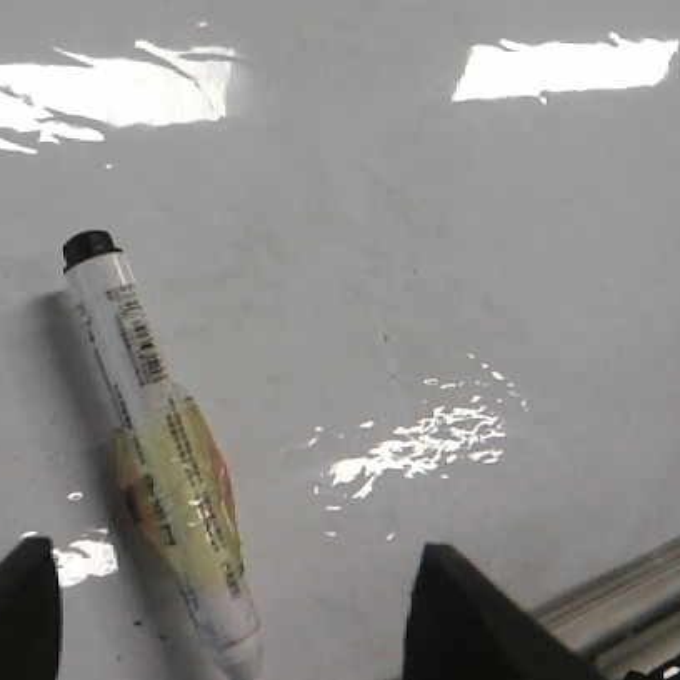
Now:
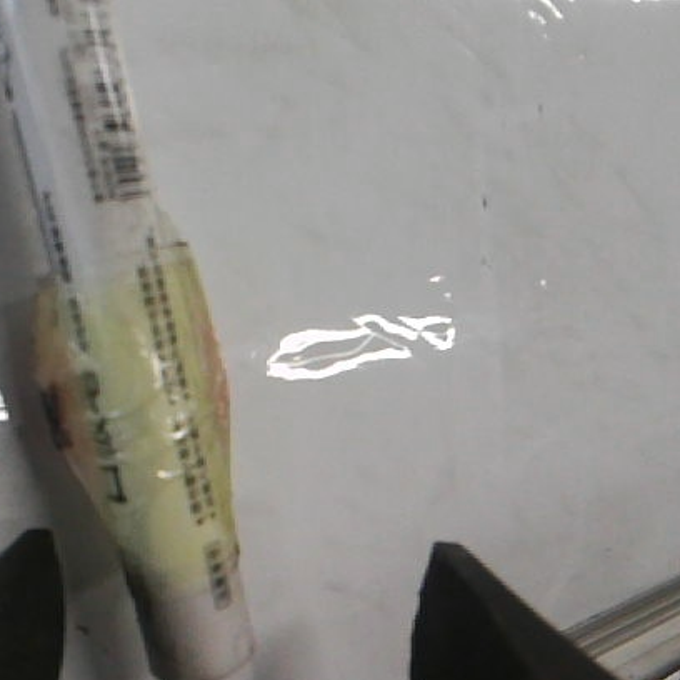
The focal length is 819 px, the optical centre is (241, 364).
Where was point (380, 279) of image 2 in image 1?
[322, 398]
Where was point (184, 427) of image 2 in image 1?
[201, 497]
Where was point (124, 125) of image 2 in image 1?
[150, 345]
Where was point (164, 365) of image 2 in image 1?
[186, 465]
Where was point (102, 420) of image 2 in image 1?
[157, 500]
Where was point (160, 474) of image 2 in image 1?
[190, 524]
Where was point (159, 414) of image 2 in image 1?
[186, 491]
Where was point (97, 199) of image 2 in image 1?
[141, 384]
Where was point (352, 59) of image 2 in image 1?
[282, 270]
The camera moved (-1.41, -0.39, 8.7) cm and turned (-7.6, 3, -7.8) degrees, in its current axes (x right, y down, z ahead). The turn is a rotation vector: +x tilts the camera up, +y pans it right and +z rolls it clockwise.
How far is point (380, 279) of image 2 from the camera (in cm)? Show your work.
Same point in image 1: (322, 398)
Lens distortion: small
With the camera's turn undone = (322, 398) rotated by (7.6, -3, 7.8) degrees = (281, 297)
Shift in x = 281 - 380 = -99 px
Pixels from centre = 281 - 241 = 40 px
Depth = (focal length × move right - pixels from centre × move ahead) / shift = (819 × (-1.41) - 40 × 8.7) / (-99) = (-1154.79 - 348) / (-99) = -1502.79 / (-99) = 15.2 cm
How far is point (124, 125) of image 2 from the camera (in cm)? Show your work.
Same point in image 1: (150, 345)
Lens distortion: small
With the camera's turn undone = (150, 345) rotated by (7.6, -3, 7.8) degrees = (116, 220)
Shift in y = 220 - 125 = 95 px
Pixels from centre = 220 - 364 = -144 px
Depth = (focal length × move down - pixels from centre × move ahead) / shift = (819 × (-0.39) - (-144) × 8.7) / 95 = (-319.41 - (-1252.8)) / 95 = 933.39 / 95 = 9.8 cm
